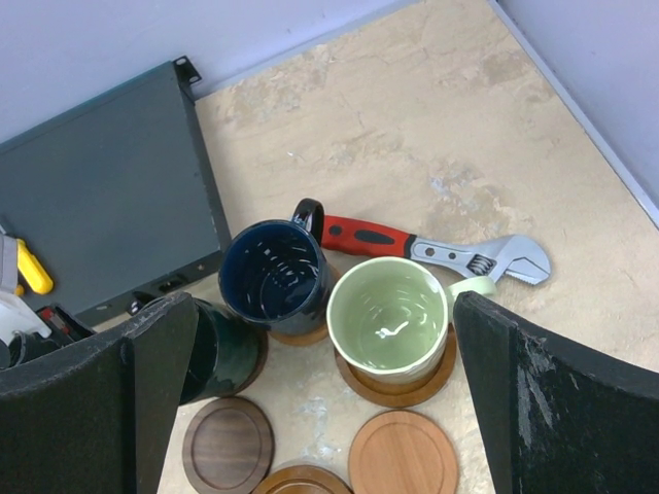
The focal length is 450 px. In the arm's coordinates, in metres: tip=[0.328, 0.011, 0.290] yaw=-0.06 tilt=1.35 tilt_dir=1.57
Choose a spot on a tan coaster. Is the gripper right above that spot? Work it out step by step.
Tan coaster: at (389, 395)
Where the gripper would land: (413, 402)
Gap right in the picture ≈ -0.019 m
Gap up in the picture ≈ 0.006 m
Picture right, in the arm's axes = (cos(yaw), sin(yaw)) = (cos(-0.06), sin(-0.06)) = (0.998, -0.060)
Picture up, in the arm's axes = (-sin(yaw), cos(yaw)) = (0.060, 0.998)
Move = gap right * picture right + gap up * picture up = -0.019 * (0.998, -0.060) + 0.006 * (0.060, 0.998) = (-0.019, 0.007) m
Target = tip + move = (0.328, 0.011) + (-0.019, 0.007) = (0.309, 0.018) m
Length of the move = sqrt((-0.019)^2 + 0.007^2) = 0.02025 m
Lined up (within 0.02 m)? 0.02025 >= 0.02, so no
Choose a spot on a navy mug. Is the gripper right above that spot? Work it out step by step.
Navy mug: at (274, 273)
Where the gripper would land: (413, 402)
Gap right in the picture ≈ -0.123 m
Gap up in the picture ≈ 0.123 m
Picture right, in the arm's axes = (cos(yaw), sin(yaw)) = (cos(-0.06), sin(-0.06)) = (0.998, -0.060)
Picture up, in the arm's axes = (-sin(yaw), cos(yaw)) = (0.060, 0.998)
Move = gap right * picture right + gap up * picture up = -0.123 * (0.998, -0.060) + 0.123 * (0.060, 0.998) = (-0.115, 0.130) m
Target = tip + move = (0.328, 0.011) + (-0.115, 0.130) = (0.213, 0.141) m
Length of the move = sqrt((-0.115)^2 + 0.130^2) = 0.174 m
Lined up (within 0.02 m)? 0.174 >= 0.02, so no
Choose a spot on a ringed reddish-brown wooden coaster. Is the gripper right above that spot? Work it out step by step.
Ringed reddish-brown wooden coaster: at (229, 436)
Where the gripper would land: (413, 402)
Gap right in the picture ≈ -0.170 m
Gap up in the picture ≈ -0.024 m
Picture right, in the arm's axes = (cos(yaw), sin(yaw)) = (cos(-0.06), sin(-0.06)) = (0.998, -0.060)
Picture up, in the arm's axes = (-sin(yaw), cos(yaw)) = (0.060, 0.998)
Move = gap right * picture right + gap up * picture up = -0.170 * (0.998, -0.060) + (-0.024) * (0.060, 0.998) = (-0.171, -0.014) m
Target = tip + move = (0.328, 0.011) + (-0.171, -0.014) = (0.157, -0.003) m
Length of the move = sqrt((-0.171)^2 + (-0.014)^2) = 0.172 m
Lined up (within 0.02 m)? 0.172 >= 0.02, so no
